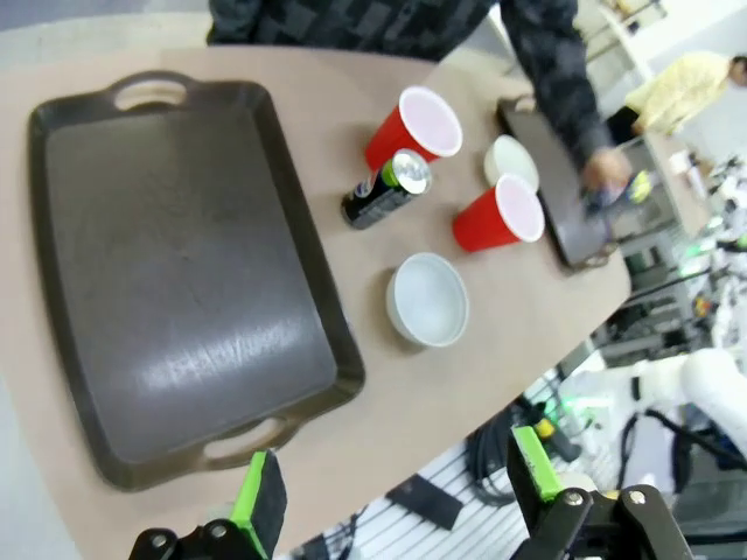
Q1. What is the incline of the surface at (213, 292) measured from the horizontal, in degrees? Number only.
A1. 1

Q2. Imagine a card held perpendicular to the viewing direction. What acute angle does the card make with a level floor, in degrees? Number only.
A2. 38

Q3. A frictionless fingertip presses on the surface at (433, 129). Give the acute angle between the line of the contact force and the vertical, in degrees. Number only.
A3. 4

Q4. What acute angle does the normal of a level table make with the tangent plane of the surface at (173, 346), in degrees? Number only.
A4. 90

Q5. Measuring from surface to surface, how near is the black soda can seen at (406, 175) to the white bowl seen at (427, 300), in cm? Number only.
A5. 5.7

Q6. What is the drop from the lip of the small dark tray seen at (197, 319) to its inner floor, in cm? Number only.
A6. 2.3

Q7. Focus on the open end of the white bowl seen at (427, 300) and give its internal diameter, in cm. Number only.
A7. 10.2

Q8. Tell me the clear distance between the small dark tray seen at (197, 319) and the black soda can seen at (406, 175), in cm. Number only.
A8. 5.4

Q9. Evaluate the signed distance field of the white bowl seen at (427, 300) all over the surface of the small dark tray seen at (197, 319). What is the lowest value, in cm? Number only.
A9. 5.2

